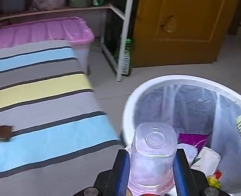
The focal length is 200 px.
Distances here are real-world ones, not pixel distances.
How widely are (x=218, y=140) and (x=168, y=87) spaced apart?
0.483ft

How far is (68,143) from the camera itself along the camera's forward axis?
21.8 cm

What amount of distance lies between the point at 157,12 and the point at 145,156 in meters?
1.170

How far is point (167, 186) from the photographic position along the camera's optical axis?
12.4cm

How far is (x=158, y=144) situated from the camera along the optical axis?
0.107 metres

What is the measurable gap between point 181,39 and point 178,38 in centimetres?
3.7

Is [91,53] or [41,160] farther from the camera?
[91,53]

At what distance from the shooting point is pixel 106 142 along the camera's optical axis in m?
0.225

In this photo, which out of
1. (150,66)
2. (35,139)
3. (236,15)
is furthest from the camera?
(236,15)

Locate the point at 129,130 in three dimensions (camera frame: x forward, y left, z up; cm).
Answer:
(23.4, -1.0, -3.9)

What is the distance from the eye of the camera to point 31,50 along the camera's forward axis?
374 mm

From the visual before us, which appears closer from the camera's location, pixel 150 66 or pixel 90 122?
pixel 90 122

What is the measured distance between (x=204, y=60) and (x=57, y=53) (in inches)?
56.10

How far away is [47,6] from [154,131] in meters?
1.121

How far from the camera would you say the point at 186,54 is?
4.600ft

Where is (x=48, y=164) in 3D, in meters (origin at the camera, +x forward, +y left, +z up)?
(0.194, 0.079, -0.070)

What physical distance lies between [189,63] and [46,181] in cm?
149.0

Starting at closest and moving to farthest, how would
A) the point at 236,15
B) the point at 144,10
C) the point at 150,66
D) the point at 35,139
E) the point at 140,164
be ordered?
the point at 140,164
the point at 35,139
the point at 144,10
the point at 150,66
the point at 236,15

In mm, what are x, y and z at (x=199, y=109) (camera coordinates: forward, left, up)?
(369, -158, -23)

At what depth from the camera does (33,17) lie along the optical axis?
102.9cm

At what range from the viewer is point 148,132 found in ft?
0.365

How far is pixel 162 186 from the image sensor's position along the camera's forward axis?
12.4 centimetres
